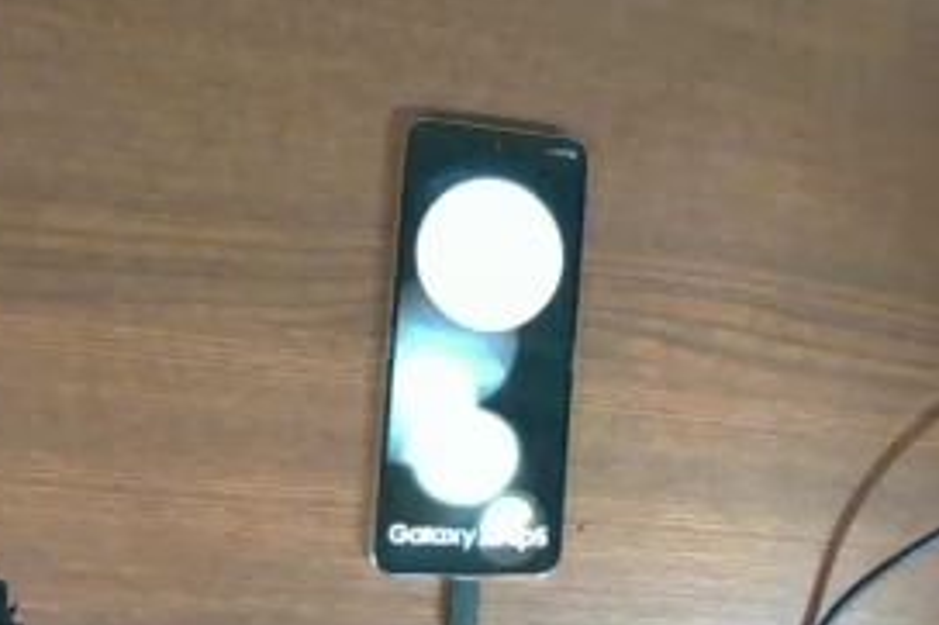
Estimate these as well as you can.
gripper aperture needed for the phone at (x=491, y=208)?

0.068 m.

